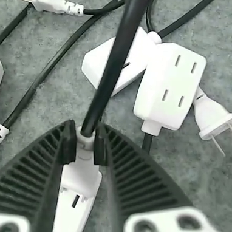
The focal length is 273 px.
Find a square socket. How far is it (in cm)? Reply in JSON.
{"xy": [169, 86], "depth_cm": 17.0}
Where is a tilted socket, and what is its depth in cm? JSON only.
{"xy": [98, 64], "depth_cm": 17.1}
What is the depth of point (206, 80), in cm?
19.4
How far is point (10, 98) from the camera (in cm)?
19.5
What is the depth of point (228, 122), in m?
0.17
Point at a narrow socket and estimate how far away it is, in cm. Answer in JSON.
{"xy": [75, 202], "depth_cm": 15.0}
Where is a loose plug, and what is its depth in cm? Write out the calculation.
Pixel: (214, 117)
Opposite edges: (203, 139), (226, 109)
Apparent size = √((226 - 203)² + (139 - 109)²) = 38 px
Real size ≈ 2.3 cm
Distance = focal length × real size / apparent size = 273 × 2.3 / 38 = 16.5 cm
